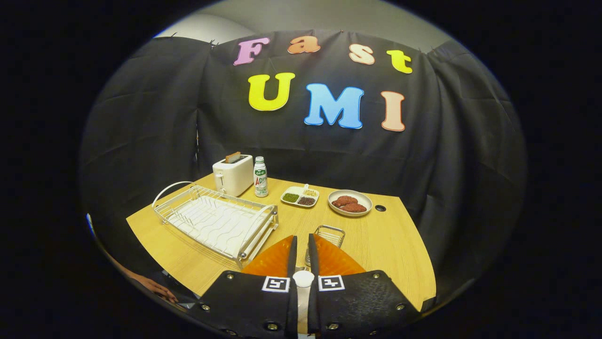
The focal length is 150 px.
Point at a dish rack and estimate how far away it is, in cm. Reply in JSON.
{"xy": [226, 221], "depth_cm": 44.3}
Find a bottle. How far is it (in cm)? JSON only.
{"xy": [260, 171], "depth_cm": 60.9}
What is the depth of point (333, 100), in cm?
75.8
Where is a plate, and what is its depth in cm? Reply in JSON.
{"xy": [364, 201], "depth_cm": 64.1}
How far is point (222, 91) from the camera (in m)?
0.76
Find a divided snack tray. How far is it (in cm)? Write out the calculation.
Location: (308, 193)
Edges: (285, 191), (317, 198)
Apparent span = sqrt((317 - 285)^2 + (198 - 191)^2) = 33 px
True span ≈ 15.2 cm
Depth = focal length * true span / apparent span = 150 * 15.2 / 33 = 69.1 cm
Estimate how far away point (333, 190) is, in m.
0.77
